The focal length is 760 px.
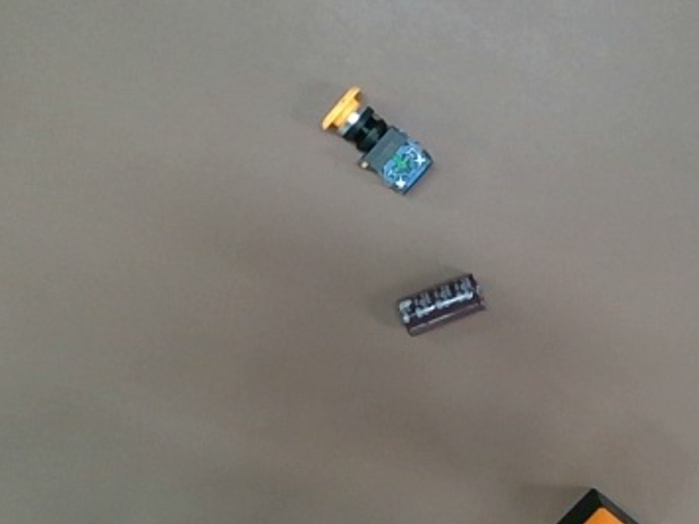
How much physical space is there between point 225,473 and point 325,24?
1.207ft

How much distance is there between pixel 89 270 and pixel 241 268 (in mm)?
121

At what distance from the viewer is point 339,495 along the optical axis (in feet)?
2.07

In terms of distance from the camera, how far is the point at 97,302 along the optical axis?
621 millimetres

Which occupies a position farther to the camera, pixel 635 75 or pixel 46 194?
pixel 46 194

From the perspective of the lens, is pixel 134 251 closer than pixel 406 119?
No

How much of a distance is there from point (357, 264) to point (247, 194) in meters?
0.10

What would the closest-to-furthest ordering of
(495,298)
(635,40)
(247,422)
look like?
1. (635,40)
2. (495,298)
3. (247,422)

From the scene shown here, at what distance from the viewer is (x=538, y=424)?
0.60 metres

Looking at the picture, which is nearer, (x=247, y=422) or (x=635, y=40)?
(x=635, y=40)

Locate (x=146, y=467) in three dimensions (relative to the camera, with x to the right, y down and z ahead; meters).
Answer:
(-0.168, 0.172, 0.646)

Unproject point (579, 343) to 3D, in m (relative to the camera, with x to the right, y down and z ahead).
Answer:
(0.181, 0.064, 0.584)

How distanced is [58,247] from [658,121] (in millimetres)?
469

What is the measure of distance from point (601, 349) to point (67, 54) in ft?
1.52

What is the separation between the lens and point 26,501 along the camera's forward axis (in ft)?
2.18

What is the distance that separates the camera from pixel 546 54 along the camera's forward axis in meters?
0.54

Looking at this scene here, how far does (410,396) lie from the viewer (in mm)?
608

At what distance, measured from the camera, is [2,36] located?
1.923ft

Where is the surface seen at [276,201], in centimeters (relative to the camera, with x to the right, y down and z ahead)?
(-5.4, -4.6, 58.8)

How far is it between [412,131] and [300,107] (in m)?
0.09

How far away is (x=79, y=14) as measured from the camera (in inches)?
22.70

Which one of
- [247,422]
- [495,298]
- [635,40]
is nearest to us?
[635,40]

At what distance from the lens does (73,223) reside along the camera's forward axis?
61.0 centimetres
